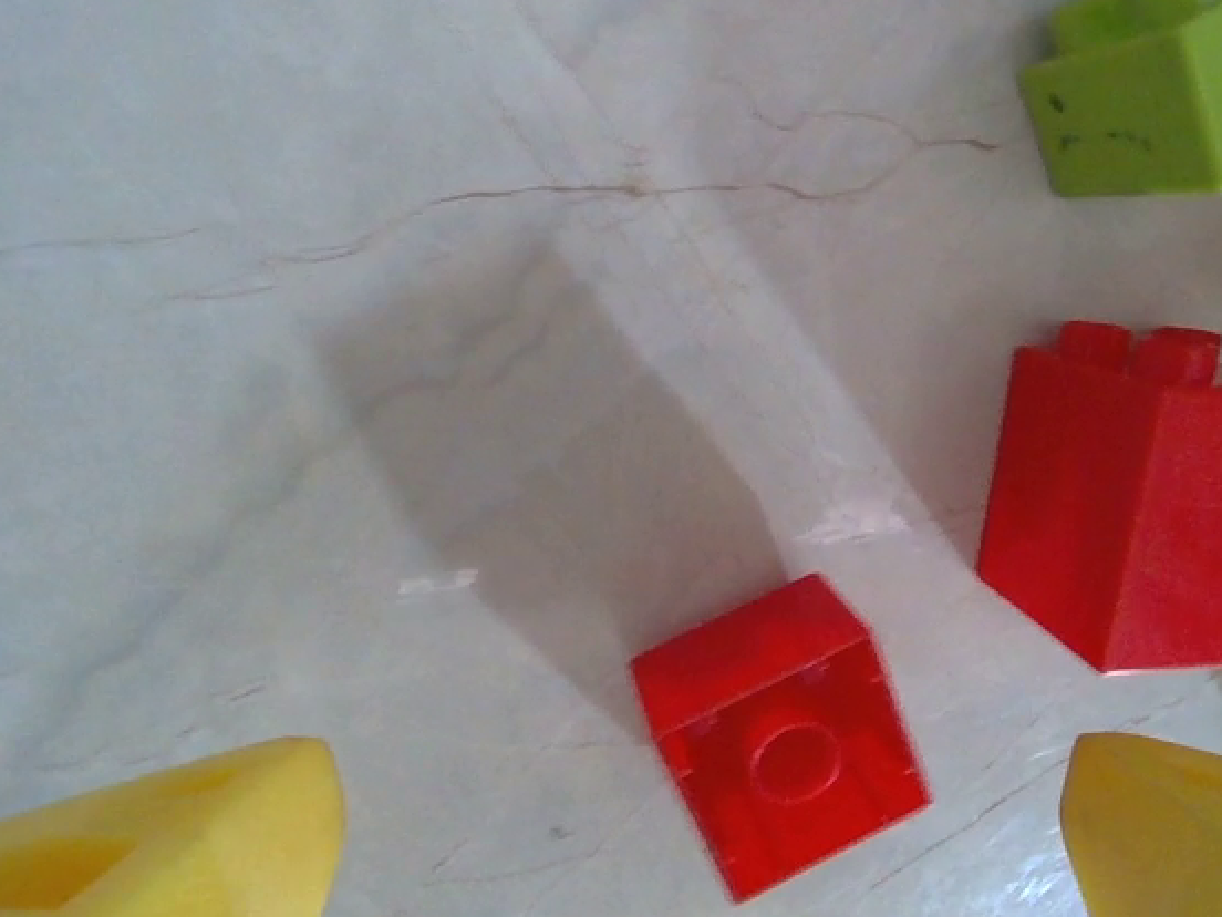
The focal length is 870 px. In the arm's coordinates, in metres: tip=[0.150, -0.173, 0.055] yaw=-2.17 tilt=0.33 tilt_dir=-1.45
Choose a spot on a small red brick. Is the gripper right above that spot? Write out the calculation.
Small red brick: at (775, 732)
Going straight down, the gripper lands at: (655, 679)
Gap right in the picture ≈ 0.015 m
Gap up in the picture ≈ -0.006 m
Picture right, in the arm's axes = (cos(yaw), sin(yaw)) = (cos(-2.17), sin(-2.17)) = (-0.564, -0.826)
Picture up, in the arm's axes = (-sin(yaw), cos(yaw)) = (0.826, -0.564)
Move = gap right × picture right + gap up × picture up = 0.015 × (-0.564, -0.826) + (-0.006) × (0.826, -0.564) = (-0.013, -0.009) m
Target = tip + move = (0.150, -0.173) + (-0.013, -0.009) = (0.137, -0.182) m
Distance to move = √((-0.013)² + (-0.009)²) = 0.016 m
Lined up (within 0.02 m)? 0.016 < 0.02, so yes
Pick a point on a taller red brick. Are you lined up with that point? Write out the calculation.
Taller red brick: at (1158, 492)
Going straight down, the gripper lands at: (655, 679)
Gap right in the picture ≈ 0.062 m
Gap up in the picture ≈ 0.025 m
Picture right, in the arm's axes = (cos(yaw), sin(yaw)) = (cos(-2.17), sin(-2.17)) = (-0.564, -0.826)
Picture up, in the arm's axes = (-sin(yaw), cos(yaw)) = (0.826, -0.564)
Move = gap right × picture right + gap up × picture up = 0.062 × (-0.564, -0.826) + 0.025 × (0.826, -0.564) = (-0.014, -0.065) m
Target = tip + move = (0.150, -0.173) + (-0.014, -0.065) = (0.136, -0.238) m
Distance to move = √((-0.014)² + (-0.065)²) = 0.066 m
Lined up (within 0.02 m)? 0.066 ≥ 0.02, so no
